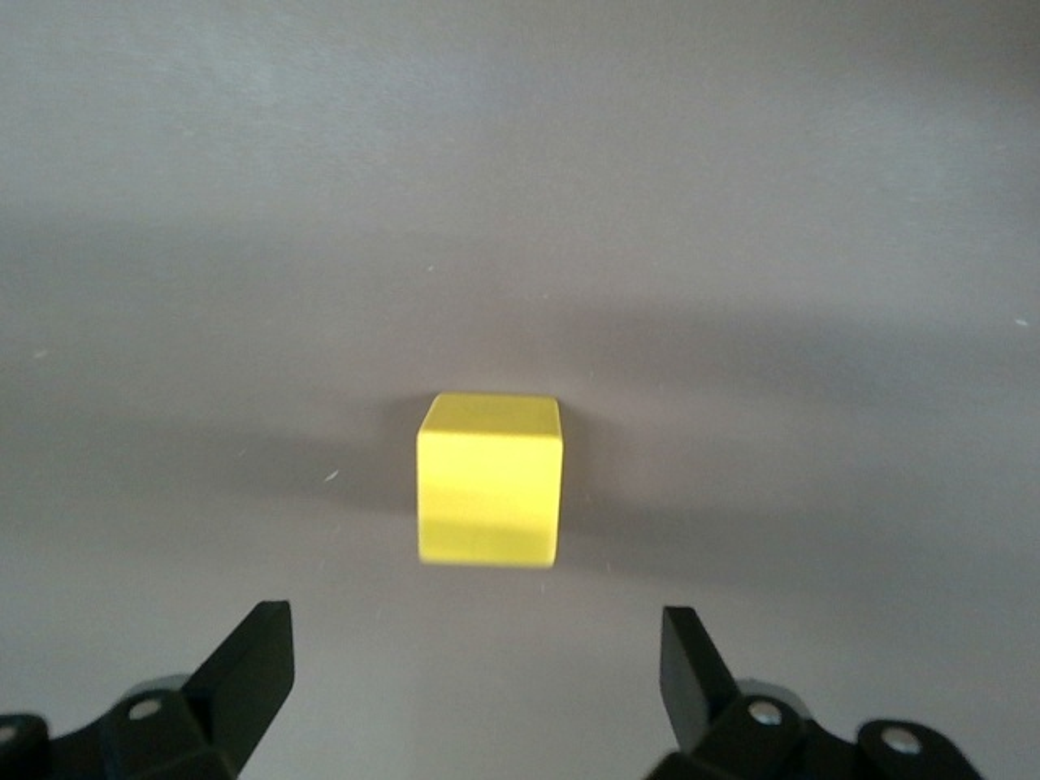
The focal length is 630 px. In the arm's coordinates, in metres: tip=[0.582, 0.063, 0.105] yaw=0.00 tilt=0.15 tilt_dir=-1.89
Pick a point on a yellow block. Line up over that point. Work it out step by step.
Yellow block: at (489, 447)
Going straight down, the gripper lands at: (499, 520)
Gap right in the picture ≈ -0.002 m
Gap up in the picture ≈ 0.027 m
Picture right, in the arm's axes = (cos(yaw), sin(yaw)) = (cos(0.00), sin(0.00)) = (1.000, 0.000)
Picture up, in the arm's axes = (-sin(yaw), cos(yaw)) = (0.000, 1.000)
Move = gap right × picture right + gap up × picture up = -0.002 × (1.000, 0.000) + 0.027 × (0.000, 1.000) = (-0.002, 0.027) m
Target = tip + move = (0.582, 0.063) + (-0.002, 0.027) = (0.580, 0.090) m
Length of the move = √((-0.002)² + 0.027²) = 0.027 m
Lined up to begin with (within 0.02 m)? 0.027 ≥ 0.02, so no
